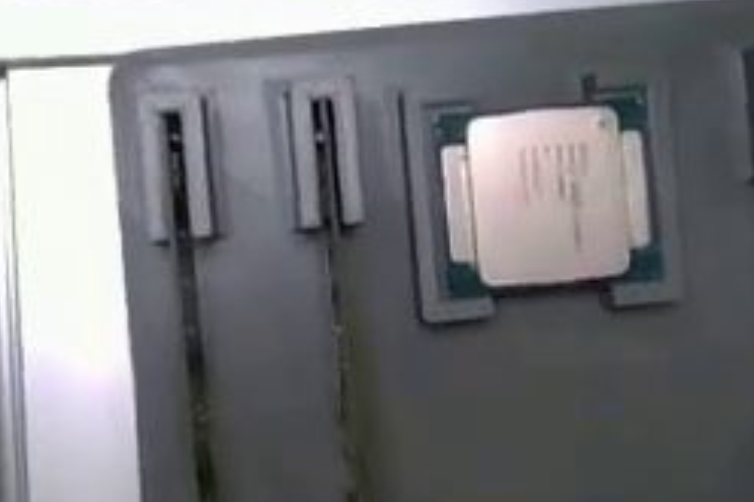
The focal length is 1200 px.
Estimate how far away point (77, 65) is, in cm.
31.3
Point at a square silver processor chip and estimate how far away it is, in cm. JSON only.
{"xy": [548, 220], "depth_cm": 29.1}
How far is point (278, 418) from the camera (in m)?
0.305
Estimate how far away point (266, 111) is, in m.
0.305
